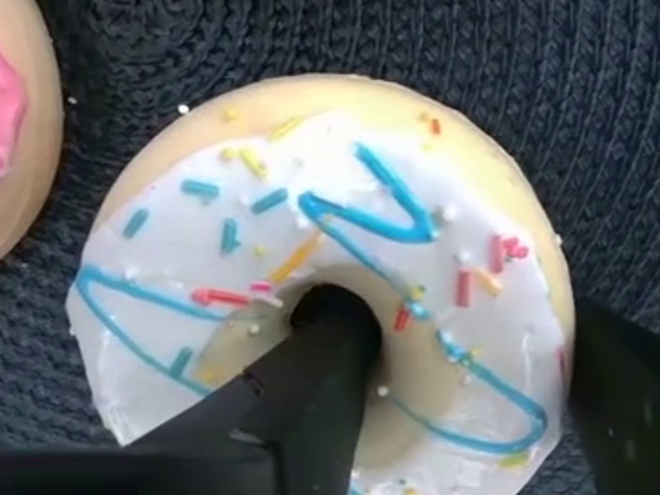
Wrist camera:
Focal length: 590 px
> Depth estimate for the white donut located at (463, 327), please. Use centimeters. No need to be exact.
It's about 8 centimeters away.
> How far from the white donut located at (463, 327) is the surface at (597, 456), in centimeters? No need to be exact.
3 centimeters or so.
> Tell me the distance from the viewpoint to the surface at (548, 149). Use centimeters. No need to be exact.
10 centimeters, roughly.
